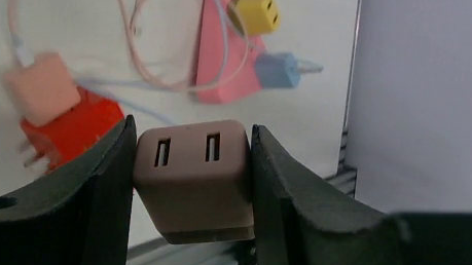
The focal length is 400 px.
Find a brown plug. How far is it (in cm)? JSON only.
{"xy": [195, 179], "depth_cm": 12.2}
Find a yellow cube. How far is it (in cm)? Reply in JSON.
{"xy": [256, 12], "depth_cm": 41.8}
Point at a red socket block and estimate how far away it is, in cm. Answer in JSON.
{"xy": [73, 133], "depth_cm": 29.6}
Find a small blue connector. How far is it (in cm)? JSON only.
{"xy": [277, 71], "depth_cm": 47.0}
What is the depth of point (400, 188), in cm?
78.0
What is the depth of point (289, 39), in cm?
60.5
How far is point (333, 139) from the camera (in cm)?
75.9
